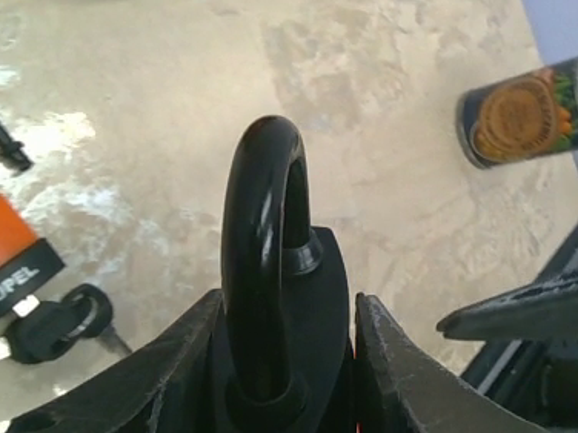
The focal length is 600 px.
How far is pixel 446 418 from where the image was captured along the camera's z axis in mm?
74

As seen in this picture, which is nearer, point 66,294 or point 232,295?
point 232,295

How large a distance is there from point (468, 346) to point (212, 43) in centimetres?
30.7

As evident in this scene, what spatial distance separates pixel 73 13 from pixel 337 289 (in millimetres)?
239

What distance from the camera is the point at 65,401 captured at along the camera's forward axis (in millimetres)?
83

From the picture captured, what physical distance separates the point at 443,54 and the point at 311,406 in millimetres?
462

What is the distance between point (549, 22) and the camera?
26.01 inches

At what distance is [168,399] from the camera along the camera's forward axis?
0.087 metres

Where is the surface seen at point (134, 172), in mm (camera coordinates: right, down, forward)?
(-78, -22, 308)

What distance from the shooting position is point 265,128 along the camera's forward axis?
9.3 centimetres

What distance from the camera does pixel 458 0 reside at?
1.779 ft

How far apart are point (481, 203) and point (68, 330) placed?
1.230 ft

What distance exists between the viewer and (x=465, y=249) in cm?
49.4

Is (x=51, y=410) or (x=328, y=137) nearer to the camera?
(x=51, y=410)

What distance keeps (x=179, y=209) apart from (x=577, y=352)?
0.447m

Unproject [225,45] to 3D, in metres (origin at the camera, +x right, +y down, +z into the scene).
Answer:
(-0.038, -0.102, 0.357)

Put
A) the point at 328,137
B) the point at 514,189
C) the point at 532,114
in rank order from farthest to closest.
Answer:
the point at 514,189
the point at 532,114
the point at 328,137

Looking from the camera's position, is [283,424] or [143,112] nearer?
[283,424]

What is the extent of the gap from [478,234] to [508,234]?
5.0 cm

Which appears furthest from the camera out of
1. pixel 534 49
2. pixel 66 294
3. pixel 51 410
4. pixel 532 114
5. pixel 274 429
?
pixel 534 49

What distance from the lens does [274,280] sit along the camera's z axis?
3.44 inches

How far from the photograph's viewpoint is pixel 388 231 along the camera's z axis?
1.415 feet

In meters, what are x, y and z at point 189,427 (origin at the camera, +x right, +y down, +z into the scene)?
(-0.016, 0.035, 0.101)
